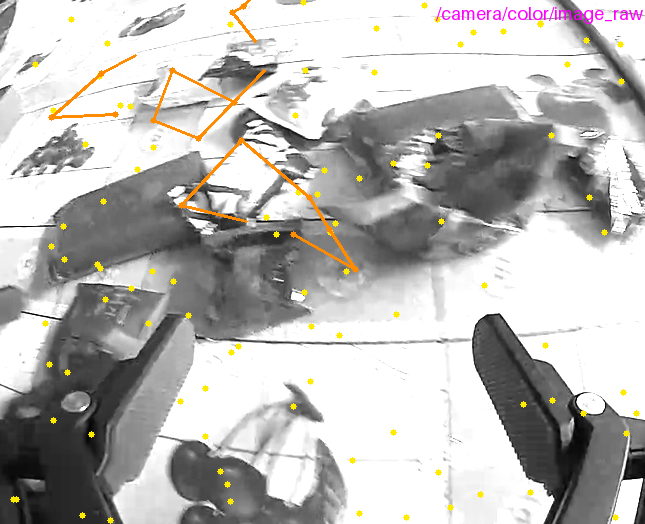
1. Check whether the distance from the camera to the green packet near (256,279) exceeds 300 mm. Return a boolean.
False
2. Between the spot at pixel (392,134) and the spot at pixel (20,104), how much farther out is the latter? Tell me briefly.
By about 117 mm.
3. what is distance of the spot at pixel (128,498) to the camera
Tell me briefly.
I'd say 133 mm.
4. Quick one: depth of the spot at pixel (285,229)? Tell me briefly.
It's 173 mm away.
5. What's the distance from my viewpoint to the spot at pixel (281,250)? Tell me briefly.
Close to 167 mm.
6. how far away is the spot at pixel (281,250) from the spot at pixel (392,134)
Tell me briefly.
My estimate is 78 mm.
